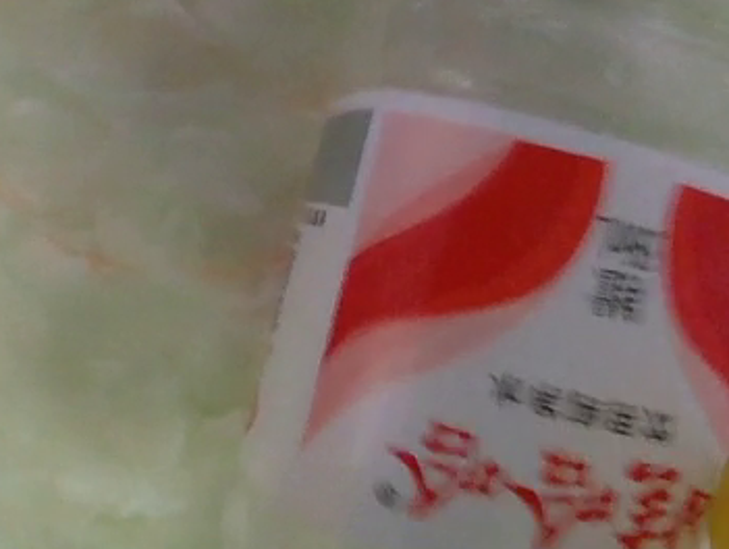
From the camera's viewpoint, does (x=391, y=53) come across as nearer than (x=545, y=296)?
No

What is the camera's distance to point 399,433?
8.9cm

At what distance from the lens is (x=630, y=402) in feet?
0.29

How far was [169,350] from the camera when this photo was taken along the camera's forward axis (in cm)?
14.4

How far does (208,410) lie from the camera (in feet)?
0.48

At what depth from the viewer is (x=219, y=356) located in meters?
0.14

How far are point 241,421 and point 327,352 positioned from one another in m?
0.06

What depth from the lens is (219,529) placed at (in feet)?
0.48

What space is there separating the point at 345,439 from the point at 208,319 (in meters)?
0.06

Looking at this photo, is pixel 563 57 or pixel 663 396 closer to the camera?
pixel 663 396

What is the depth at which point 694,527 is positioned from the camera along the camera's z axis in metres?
0.09

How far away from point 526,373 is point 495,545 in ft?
0.06

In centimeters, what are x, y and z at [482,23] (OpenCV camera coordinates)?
(2.2, -4.6, 14.6)

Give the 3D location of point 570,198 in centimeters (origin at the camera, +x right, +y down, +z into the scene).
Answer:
(2.2, -0.8, 8.6)

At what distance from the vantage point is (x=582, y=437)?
89 mm

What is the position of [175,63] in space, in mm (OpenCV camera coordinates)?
(-34, -38, 141)

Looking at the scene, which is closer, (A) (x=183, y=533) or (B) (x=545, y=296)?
(B) (x=545, y=296)

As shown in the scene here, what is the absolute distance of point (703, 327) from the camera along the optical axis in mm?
90

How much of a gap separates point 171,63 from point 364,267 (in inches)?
2.76

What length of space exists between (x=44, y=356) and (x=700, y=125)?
0.12 metres

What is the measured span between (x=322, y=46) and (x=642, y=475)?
90 millimetres
